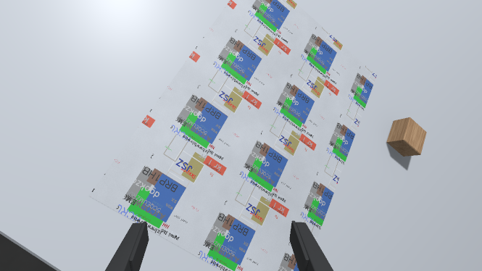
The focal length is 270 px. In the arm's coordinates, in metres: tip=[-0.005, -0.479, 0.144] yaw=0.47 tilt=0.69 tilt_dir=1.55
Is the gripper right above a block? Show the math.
Block: at (406, 137)
Spot straight below the gripper: (168, 206)
Gap right in the picture ≈ 0.280 m
Gap up in the picture ≈ 0.073 m
Picture right, in the arm's axes = (cos(yaw), sin(yaw)) = (cos(0.47), sin(0.47)) = (0.892, 0.453)
Picture up, in the arm's axes = (-sin(yaw), cos(yaw)) = (-0.453, 0.892)
Move = gap right × picture right + gap up × picture up = 0.280 × (0.892, 0.453) + 0.073 × (-0.453, 0.892) = (0.217, 0.192) m
New position = tip + move = (-0.005, -0.479) + (0.217, 0.192) = (0.212, -0.287) m
Distance to move = √(0.217² + 0.192²) = 0.290 m
Lined up (within 0.02 m)? 0.290 ≥ 0.02, so no
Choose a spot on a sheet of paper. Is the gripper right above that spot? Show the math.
Sheet of paper: at (246, 140)
Spot straight below the gripper: (168, 206)
Gap right in the picture ≈ 0.075 m
Gap up in the picture ≈ 0.061 m
Picture right, in the arm's axes = (cos(yaw), sin(yaw)) = (cos(0.47), sin(0.47)) = (0.892, 0.453)
Picture up, in the arm's axes = (-sin(yaw), cos(yaw)) = (-0.453, 0.892)
Move = gap right × picture right + gap up × picture up = 0.075 × (0.892, 0.453) + 0.061 × (-0.453, 0.892) = (0.039, 0.088) m
New position = tip + move = (-0.005, -0.479) + (0.039, 0.088) = (0.034, -0.391) m
Distance to move = √(0.039² + 0.088²) = 0.096 m
Lined up (within 0.02 m)? 0.096 ≥ 0.02, so no
